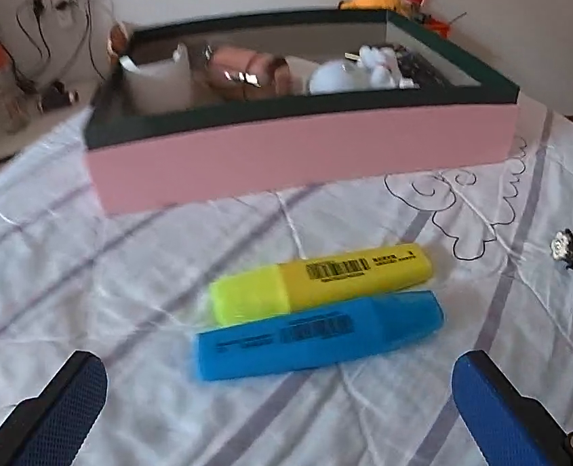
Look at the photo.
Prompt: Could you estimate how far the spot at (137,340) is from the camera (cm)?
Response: 17.2

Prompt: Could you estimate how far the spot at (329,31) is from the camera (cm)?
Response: 41.1

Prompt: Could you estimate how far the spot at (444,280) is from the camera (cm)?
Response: 19.3

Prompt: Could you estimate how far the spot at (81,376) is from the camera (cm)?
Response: 9.3

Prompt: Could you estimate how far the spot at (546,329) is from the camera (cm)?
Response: 16.5

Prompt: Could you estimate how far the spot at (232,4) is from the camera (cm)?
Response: 116.0

